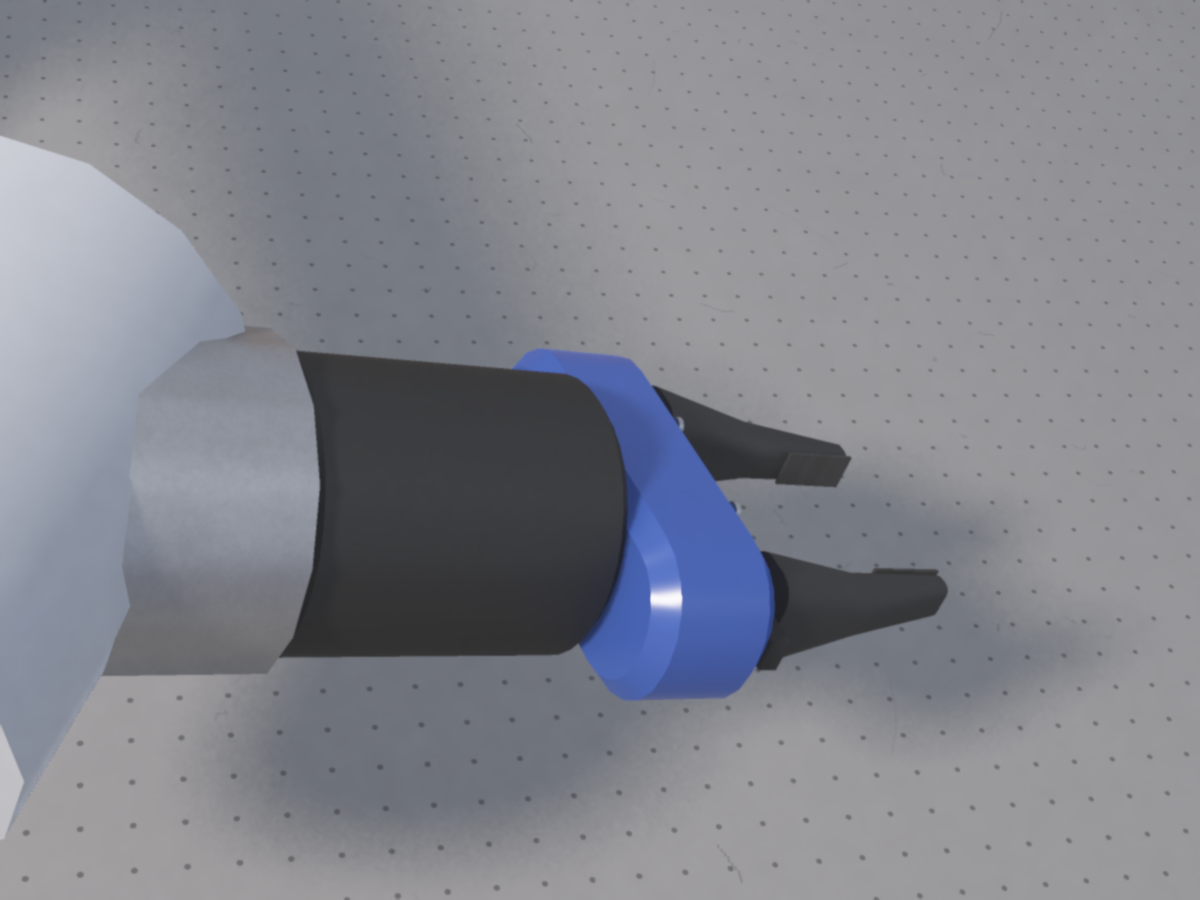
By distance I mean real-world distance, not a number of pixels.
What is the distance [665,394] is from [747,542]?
72 mm

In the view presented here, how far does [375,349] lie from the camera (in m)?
0.648

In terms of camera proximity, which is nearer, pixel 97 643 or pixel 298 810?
pixel 97 643

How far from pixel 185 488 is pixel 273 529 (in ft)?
0.065

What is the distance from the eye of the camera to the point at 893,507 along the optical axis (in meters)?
0.645

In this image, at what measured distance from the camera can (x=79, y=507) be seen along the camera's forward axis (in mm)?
315

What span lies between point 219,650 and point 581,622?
0.277ft

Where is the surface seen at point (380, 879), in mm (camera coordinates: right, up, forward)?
(-63, -123, 495)

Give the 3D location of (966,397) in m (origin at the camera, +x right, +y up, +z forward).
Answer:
(0.148, 0.021, 0.698)

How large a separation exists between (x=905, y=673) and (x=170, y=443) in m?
0.326

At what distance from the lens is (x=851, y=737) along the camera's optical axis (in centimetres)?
56.5

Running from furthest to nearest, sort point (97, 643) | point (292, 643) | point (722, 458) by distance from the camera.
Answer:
1. point (722, 458)
2. point (292, 643)
3. point (97, 643)

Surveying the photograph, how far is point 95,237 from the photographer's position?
340mm

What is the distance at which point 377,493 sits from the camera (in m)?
0.358

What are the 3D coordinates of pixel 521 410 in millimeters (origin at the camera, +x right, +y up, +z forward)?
(-18, 9, 385)

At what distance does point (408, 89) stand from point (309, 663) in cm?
32.1

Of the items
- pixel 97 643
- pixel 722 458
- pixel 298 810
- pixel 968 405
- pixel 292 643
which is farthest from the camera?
pixel 968 405

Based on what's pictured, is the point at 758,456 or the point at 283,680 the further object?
the point at 283,680

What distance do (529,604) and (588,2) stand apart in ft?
1.746

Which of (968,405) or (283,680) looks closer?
(283,680)

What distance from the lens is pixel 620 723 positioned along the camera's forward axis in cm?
55.0

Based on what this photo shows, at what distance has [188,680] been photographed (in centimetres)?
52.9

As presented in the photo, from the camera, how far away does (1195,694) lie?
23.99 inches
